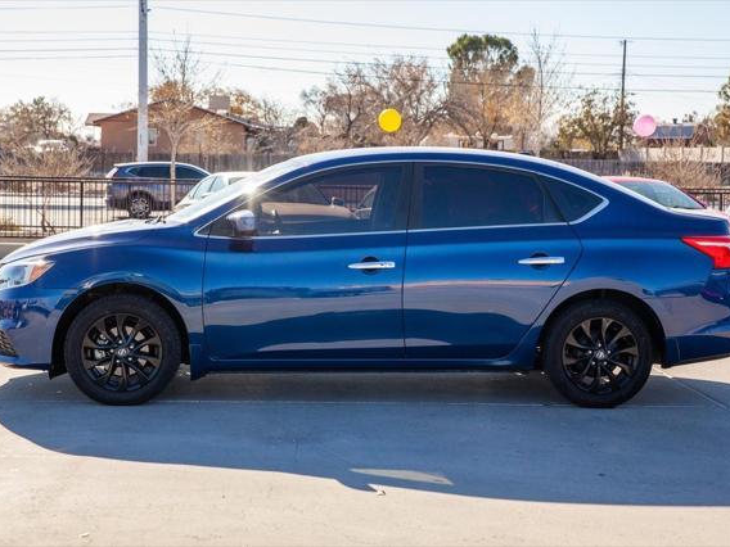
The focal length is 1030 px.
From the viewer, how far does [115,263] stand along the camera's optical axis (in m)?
6.70

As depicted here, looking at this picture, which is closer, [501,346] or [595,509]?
[595,509]

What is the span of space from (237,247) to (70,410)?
1.56m

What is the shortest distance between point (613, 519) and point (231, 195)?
336cm

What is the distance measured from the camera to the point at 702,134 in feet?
154

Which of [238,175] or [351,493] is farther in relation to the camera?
[238,175]

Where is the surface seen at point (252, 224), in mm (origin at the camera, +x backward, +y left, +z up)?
(-6703, 732, 322)

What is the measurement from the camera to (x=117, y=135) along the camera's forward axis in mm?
69125

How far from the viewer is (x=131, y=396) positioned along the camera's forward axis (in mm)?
6836

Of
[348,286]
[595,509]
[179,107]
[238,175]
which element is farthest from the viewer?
[179,107]

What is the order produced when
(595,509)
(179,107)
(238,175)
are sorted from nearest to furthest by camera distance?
(595,509) → (238,175) → (179,107)

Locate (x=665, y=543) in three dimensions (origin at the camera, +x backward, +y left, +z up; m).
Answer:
(-4.65, -1.36, -1.22)

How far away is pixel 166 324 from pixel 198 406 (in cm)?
62

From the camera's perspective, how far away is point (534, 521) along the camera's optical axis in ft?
16.1

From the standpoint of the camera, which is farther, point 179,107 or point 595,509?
point 179,107

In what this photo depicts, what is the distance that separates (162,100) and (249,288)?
4189cm

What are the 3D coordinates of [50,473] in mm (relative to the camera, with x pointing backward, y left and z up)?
(-5531, 1689, -1074)

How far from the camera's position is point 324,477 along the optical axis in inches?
216

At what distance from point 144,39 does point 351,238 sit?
25.3 metres

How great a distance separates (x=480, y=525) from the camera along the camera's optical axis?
4840 mm

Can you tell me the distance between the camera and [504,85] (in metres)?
63.0

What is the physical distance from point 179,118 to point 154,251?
39460 millimetres

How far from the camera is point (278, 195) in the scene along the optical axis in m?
6.84
